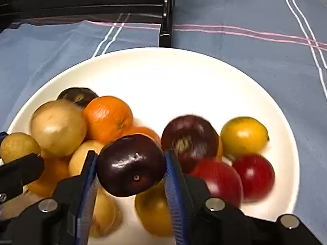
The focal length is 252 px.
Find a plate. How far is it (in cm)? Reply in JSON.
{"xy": [218, 79], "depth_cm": 25.2}
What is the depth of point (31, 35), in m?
0.401
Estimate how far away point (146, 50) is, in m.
0.284
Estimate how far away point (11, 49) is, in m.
0.388
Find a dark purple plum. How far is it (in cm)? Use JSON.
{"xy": [131, 165], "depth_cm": 10.4}
